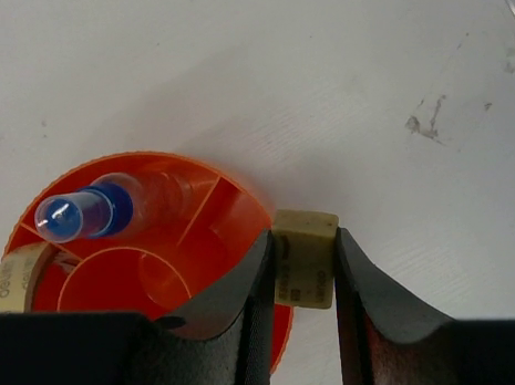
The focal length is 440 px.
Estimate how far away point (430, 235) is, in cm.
31.5
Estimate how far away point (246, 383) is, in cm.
7.8
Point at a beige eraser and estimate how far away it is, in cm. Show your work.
Location: (308, 228)
Endpoints: (299, 306), (306, 211)
Size in the image = sqrt((306 - 299)^2 + (306 - 211)^2) = 95 px
Real size ≈ 3.1 cm
Depth = focal length * real size / size in the image = 440 * 3.1 / 95 = 14.4 cm
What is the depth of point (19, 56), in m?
0.305
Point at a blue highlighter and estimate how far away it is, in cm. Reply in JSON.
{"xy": [85, 212], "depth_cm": 15.7}
